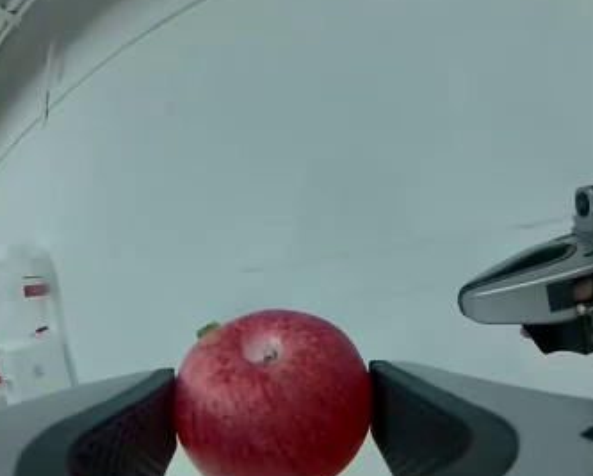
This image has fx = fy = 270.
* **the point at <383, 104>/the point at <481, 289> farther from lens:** the point at <383, 104>
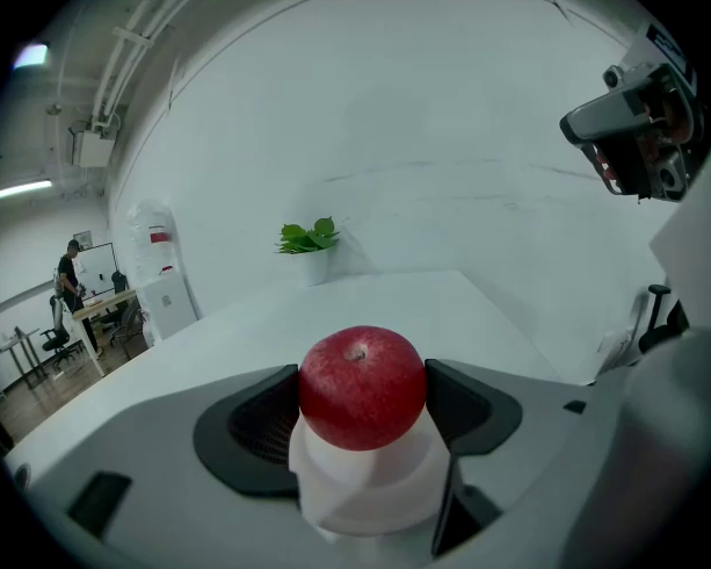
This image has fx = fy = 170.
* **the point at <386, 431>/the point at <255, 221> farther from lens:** the point at <255, 221>
